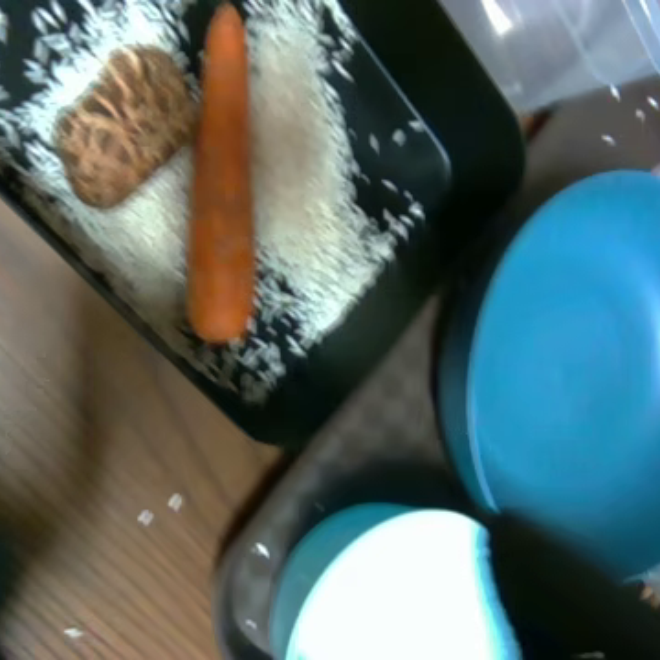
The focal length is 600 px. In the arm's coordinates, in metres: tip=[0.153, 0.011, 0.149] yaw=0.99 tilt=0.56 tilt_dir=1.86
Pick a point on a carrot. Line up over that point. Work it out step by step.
Carrot: pixel (222, 253)
Going straight down, the gripper lands at: (94, 395)
Error right in the image ≈ 0.045 m
Error up in the image ≈ 0.058 m
Image right, in the arm's axes = (cos(yaw), sin(yaw)) = (cos(0.99), sin(0.99)) = (0.549, 0.836)
Image up, in the arm's axes = (-sin(yaw), cos(yaw)) = (-0.836, 0.549)
Move = error right * image right + error up * image up = 0.045 * (0.549, 0.836) + 0.058 * (-0.836, 0.549) = (-0.024, 0.069) m
New position = tip + move = (0.153, 0.011) + (-0.024, 0.069) = (0.129, 0.080) m
Distance to move = sqrt((-0.024)^2 + 0.069^2) = 0.073 m
Already lined up (within 0.02 m)? 0.073 >= 0.02, so no
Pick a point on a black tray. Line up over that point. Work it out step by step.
Black tray: pixel (457, 164)
Going straight down, the gripper lands at: (94, 395)
Error right in the image ≈ 0.176 m
Error up in the image ≈ 0.109 m
Image right, in the arm's axes = (cos(yaw), sin(yaw)) = (cos(0.99), sin(0.99)) = (0.549, 0.836)
Image up, in the arm's axes = (-sin(yaw), cos(yaw)) = (-0.836, 0.549)
Move = error right * image right + error up * image up = 0.176 * (0.549, 0.836) + 0.109 * (-0.836, 0.549) = (0.006, 0.207) m
New position = tip + move = (0.153, 0.011) + (0.006, 0.207) = (0.159, 0.218) m
Distance to move = sqrt(0.006^2 + 0.207^2) = 0.207 m
Already lined up (within 0.02 m)? 0.207 >= 0.02, so no
